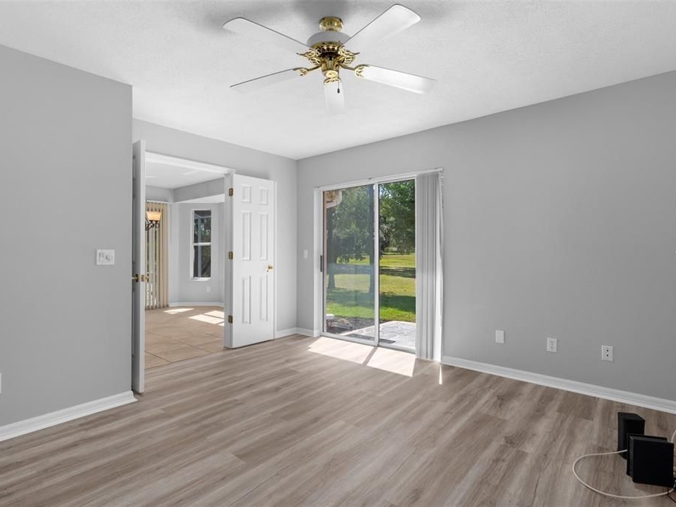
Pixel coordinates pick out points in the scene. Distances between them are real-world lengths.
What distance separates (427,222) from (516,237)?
3.18ft

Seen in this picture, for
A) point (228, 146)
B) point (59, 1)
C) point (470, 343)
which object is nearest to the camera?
point (59, 1)

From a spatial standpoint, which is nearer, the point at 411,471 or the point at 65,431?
the point at 411,471

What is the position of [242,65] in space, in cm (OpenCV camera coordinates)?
(-72, -142, 280)

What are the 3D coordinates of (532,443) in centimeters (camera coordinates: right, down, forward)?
(127, 124, 243)

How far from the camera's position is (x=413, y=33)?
7.87 ft

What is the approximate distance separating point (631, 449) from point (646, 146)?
2.36 m

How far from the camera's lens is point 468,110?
12.1 ft

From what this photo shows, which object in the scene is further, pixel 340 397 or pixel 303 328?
pixel 303 328

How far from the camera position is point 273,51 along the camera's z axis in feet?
8.61

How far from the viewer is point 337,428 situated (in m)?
2.64

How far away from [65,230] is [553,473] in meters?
3.65

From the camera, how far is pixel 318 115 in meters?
3.81

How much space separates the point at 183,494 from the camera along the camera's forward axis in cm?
190

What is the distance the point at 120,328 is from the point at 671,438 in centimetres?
415

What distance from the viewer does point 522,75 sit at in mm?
2965

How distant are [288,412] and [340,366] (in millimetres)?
1218

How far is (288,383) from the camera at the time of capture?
11.5 ft

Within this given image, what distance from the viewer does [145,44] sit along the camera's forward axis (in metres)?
2.52

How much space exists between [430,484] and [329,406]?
116 cm

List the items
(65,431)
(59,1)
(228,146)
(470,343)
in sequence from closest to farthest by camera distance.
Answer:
(59,1), (65,431), (470,343), (228,146)

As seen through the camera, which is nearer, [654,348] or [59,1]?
[59,1]

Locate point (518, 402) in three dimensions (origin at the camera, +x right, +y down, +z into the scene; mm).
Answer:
(1497, 1236, 3084)
